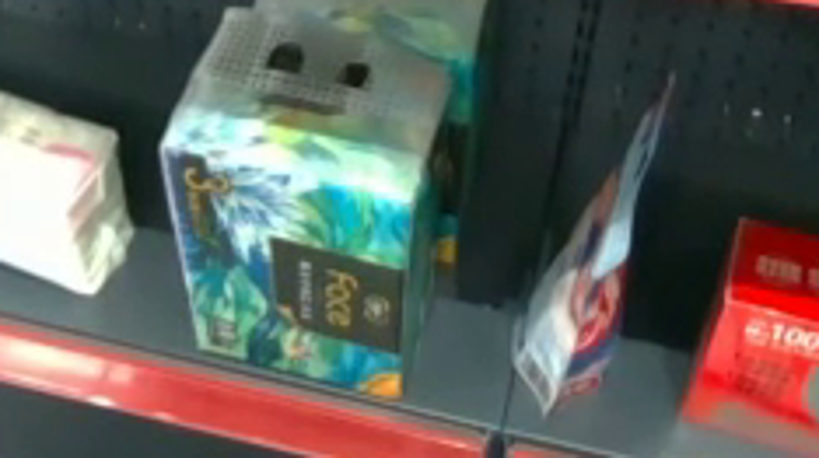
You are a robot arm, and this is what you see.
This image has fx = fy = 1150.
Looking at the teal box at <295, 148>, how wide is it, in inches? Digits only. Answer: 5.5
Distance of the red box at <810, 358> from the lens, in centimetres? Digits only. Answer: 60.6
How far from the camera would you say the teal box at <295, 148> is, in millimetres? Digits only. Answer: 562
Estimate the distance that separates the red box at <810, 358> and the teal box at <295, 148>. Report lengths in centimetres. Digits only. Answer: 29.6
